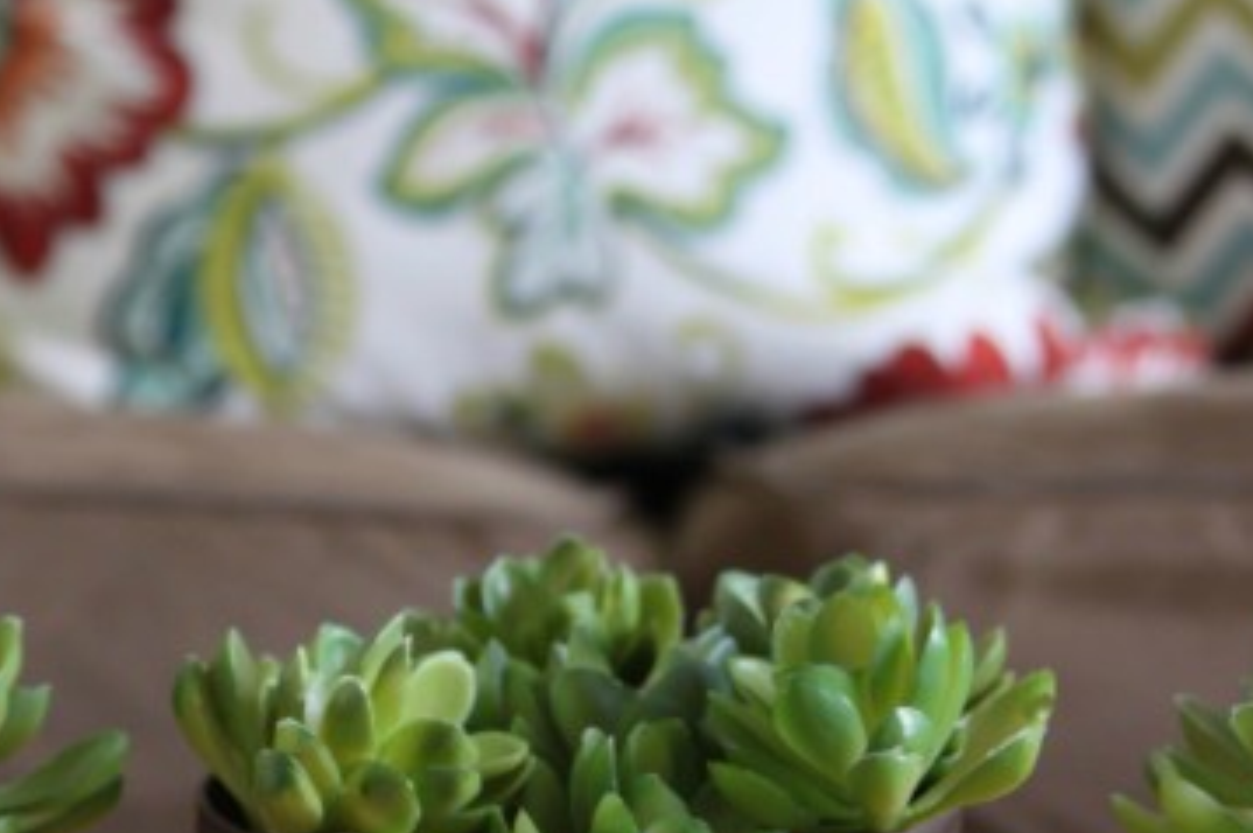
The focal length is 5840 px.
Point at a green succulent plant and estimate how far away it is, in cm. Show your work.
Position in the image: (614, 722)
Opposite edges: (187, 736), (1048, 701)
Span in pixels = √((1048 - 187)² + (736 - 701)²) = 862 px
Actual span ≈ 15.2 cm
Distance = focal length · actual span / span in pixels = 5840 · 15.2 / 862 = 103.0 cm
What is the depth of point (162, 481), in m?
1.669
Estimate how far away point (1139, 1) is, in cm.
203.8
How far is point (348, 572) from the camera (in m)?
1.643
